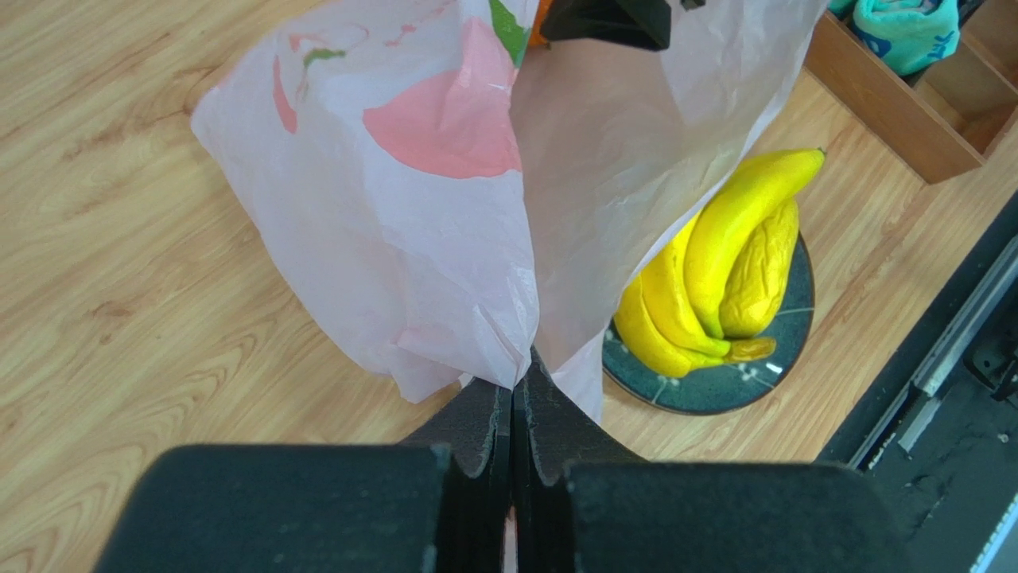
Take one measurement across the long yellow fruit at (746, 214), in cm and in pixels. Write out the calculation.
Real span ≈ 13.2 cm
Endpoints: (693, 308), (783, 151)
Apparent span = √((783 − 693)² + (308 − 151)²) = 181 px
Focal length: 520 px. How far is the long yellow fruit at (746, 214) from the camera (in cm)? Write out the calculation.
Depth = focal length × real span ÷ apparent span = 520 × 13.2 ÷ 181 = 37.9 cm
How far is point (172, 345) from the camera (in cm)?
36.3
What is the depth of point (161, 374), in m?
0.359
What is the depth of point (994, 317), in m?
0.470
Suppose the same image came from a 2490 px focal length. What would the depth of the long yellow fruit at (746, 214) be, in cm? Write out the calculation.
Depth = focal length × real span ÷ apparent span = 2490 × 13.2 ÷ 181 = 181.6 cm
